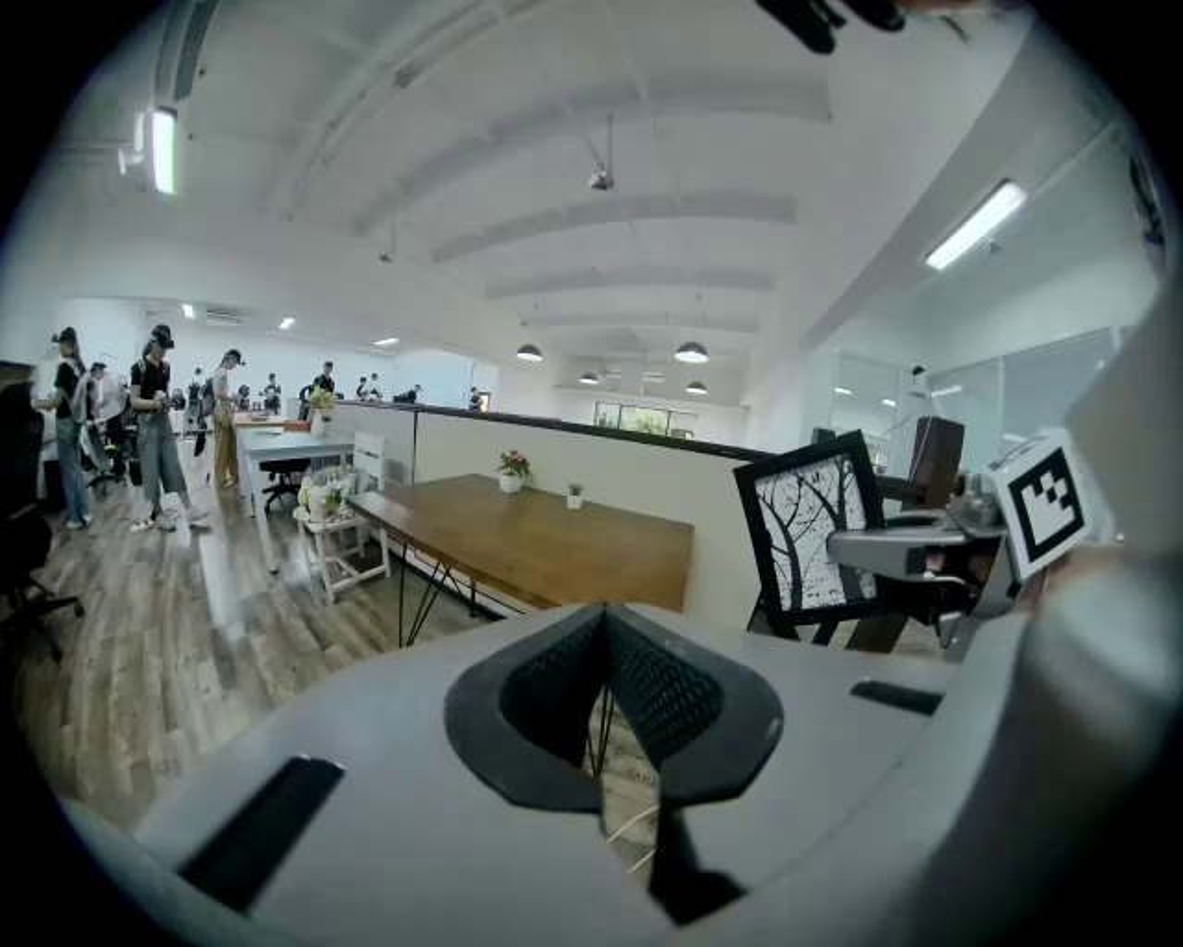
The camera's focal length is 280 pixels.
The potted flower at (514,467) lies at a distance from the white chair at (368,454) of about 1.04m.
